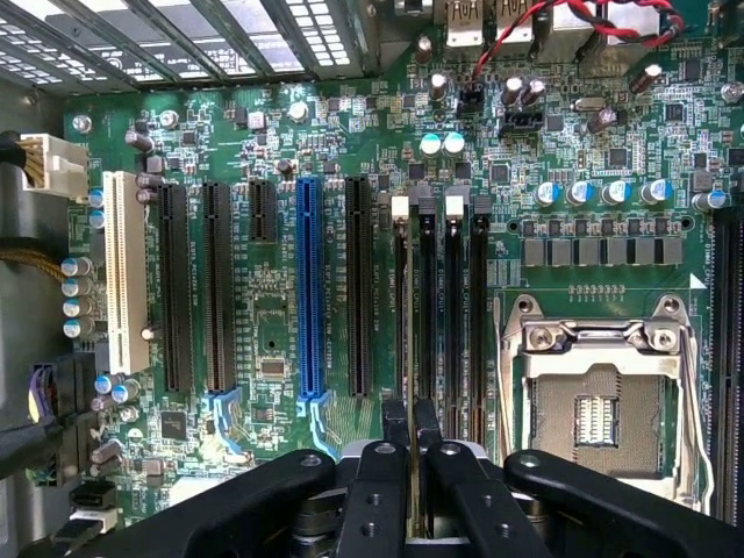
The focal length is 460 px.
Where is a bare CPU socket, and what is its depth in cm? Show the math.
Location: (599, 407)
Edge pixels: (499, 399), (693, 399)
Apparent span = 693 - 499 = 194 px
Actual span ≈ 7.6 cm
Depth = focal length · actual span / apparent span = 460 · 7.6 / 194 = 18.0 cm
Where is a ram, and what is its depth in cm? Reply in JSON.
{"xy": [406, 326], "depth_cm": 18.6}
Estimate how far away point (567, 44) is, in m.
0.166
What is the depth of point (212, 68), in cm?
18.2
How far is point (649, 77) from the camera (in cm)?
16.7
